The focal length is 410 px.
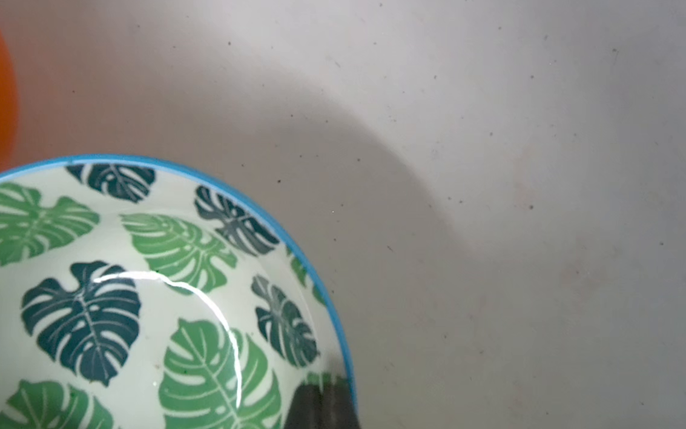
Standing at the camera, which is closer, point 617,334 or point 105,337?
point 105,337

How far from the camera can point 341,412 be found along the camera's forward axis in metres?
0.09

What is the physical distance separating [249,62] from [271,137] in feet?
0.09

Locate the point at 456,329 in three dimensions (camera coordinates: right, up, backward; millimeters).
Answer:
(46, -43, -175)

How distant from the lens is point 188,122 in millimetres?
149

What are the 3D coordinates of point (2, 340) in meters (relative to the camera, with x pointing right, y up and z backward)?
(-0.103, -0.035, -0.119)

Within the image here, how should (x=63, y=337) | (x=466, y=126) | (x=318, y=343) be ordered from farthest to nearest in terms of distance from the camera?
(x=466, y=126), (x=63, y=337), (x=318, y=343)

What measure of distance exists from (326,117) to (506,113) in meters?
0.07

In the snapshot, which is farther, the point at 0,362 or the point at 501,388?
the point at 501,388

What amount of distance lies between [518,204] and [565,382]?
0.240 ft

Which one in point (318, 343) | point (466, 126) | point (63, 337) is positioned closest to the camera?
point (318, 343)

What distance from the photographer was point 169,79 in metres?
0.15

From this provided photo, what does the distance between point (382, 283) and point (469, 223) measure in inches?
1.67

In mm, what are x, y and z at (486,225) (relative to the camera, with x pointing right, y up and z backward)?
(58, -3, -173)

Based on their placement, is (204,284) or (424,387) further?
(424,387)

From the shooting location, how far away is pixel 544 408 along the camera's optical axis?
0.18 meters

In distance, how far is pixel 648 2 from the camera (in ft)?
0.58

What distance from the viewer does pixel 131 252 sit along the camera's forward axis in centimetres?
12.6

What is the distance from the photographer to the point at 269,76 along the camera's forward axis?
0.15 meters

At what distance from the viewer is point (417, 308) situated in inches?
6.74

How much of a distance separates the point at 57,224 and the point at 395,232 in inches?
4.54

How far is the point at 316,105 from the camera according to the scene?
0.511 feet

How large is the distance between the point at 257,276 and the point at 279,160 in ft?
0.17
